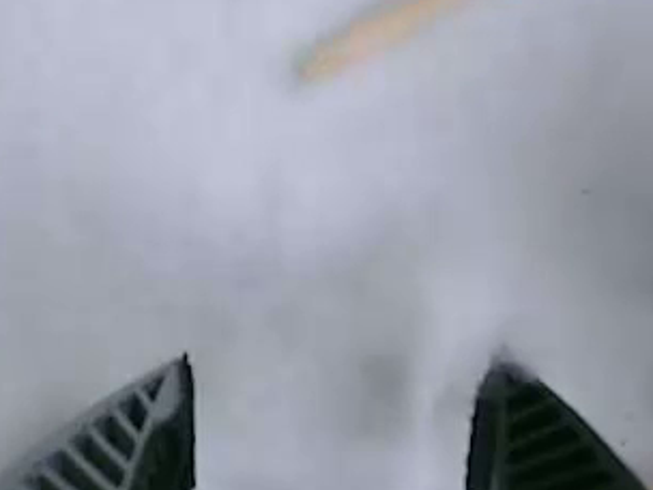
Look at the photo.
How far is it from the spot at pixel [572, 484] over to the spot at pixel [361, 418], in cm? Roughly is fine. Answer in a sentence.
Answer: As the crow flies, the spot at pixel [572, 484] to the spot at pixel [361, 418] is 4 centimetres.
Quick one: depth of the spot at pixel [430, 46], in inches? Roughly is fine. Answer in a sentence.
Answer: From the viewpoint of this photo, the spot at pixel [430, 46] is 6 inches away.
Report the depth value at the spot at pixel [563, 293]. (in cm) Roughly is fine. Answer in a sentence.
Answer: From the lens, the spot at pixel [563, 293] is about 15 centimetres away.
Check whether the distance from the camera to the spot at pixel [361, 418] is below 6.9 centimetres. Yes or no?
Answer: no
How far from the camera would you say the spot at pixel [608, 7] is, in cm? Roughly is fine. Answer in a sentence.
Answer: From where the picture was taken, the spot at pixel [608, 7] is about 15 centimetres away.
